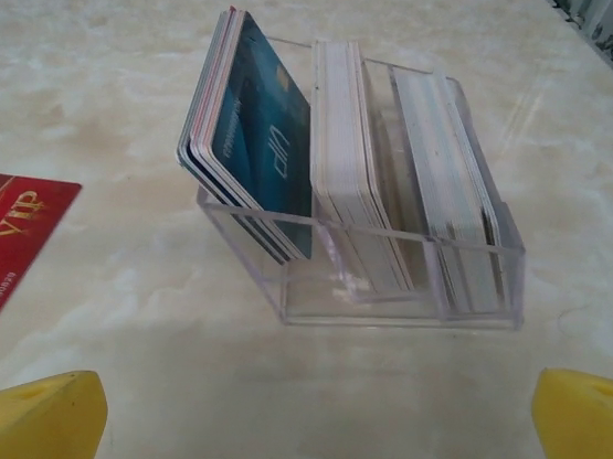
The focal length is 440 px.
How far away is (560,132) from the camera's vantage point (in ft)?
0.829

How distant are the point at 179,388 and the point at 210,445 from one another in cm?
2.2

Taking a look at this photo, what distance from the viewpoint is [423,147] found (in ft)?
0.494

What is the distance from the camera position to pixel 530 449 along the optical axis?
140 millimetres

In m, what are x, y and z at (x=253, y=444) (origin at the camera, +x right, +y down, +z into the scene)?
(-0.017, 0.069, 0.139)

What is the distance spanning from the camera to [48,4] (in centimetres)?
33.5

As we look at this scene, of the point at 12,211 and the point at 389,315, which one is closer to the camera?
the point at 389,315

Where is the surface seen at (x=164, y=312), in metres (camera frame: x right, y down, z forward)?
(-0.055, 0.032, 0.169)

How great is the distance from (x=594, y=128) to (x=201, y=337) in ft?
0.839

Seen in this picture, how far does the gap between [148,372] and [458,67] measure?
27.0 cm

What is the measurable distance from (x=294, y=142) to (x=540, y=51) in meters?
0.256

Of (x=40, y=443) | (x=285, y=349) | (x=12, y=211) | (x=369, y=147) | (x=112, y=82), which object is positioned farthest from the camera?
(x=112, y=82)

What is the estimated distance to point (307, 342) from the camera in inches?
6.39

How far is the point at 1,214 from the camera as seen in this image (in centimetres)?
19.8

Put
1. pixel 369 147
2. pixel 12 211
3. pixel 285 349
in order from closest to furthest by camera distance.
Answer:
pixel 369 147
pixel 285 349
pixel 12 211

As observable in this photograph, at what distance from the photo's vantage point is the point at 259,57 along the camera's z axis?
0.527 ft

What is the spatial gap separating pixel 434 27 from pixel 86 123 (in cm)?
26.2

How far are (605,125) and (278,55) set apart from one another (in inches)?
8.43

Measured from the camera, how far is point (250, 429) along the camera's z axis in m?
0.142

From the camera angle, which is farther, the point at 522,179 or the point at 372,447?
the point at 522,179

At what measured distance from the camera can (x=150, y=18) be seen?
327mm

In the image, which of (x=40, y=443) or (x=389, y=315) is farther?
(x=389, y=315)

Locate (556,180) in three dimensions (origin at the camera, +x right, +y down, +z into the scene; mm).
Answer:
(133, -26, 226)
